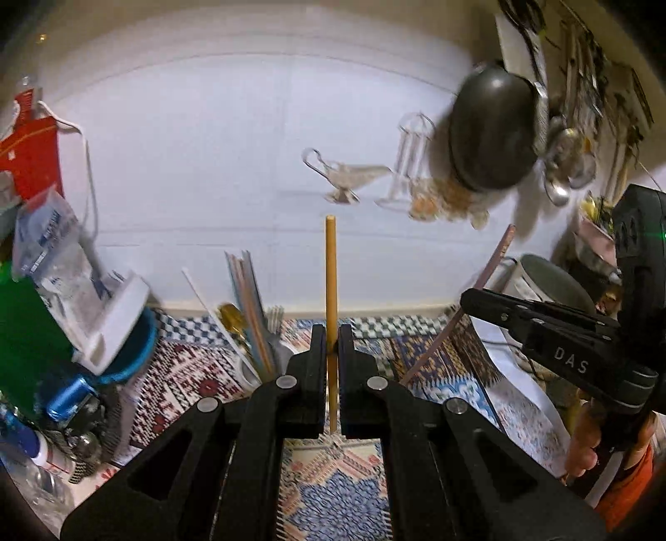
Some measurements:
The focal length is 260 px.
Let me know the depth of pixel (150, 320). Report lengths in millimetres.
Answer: Close to 364 millimetres.
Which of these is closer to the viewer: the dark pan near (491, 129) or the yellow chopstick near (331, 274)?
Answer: the yellow chopstick
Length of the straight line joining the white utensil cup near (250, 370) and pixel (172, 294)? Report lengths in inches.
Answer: Just about 9.3 inches.
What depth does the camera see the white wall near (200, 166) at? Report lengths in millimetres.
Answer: It's about 309 millimetres away.
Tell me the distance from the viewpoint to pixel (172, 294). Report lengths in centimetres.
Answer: I'd estimate 42.0 centimetres.
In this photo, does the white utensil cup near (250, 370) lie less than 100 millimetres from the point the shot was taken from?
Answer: No
